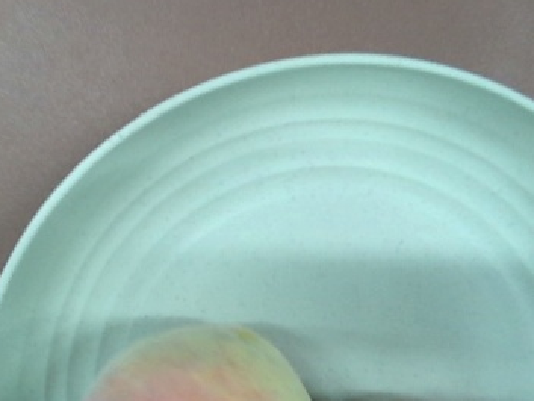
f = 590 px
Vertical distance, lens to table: 20cm.
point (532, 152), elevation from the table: 2cm.
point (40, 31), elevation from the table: 0cm.
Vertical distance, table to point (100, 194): 2cm.
